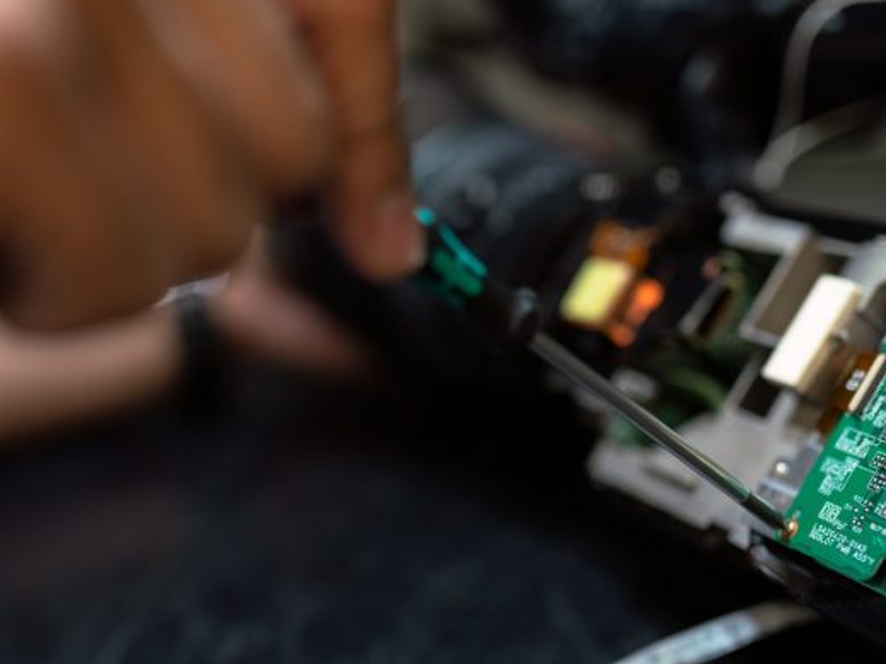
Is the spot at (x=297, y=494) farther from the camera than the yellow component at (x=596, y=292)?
yes
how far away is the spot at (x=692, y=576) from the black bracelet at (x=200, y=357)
roughly 16.1 cm
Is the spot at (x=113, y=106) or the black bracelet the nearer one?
the spot at (x=113, y=106)
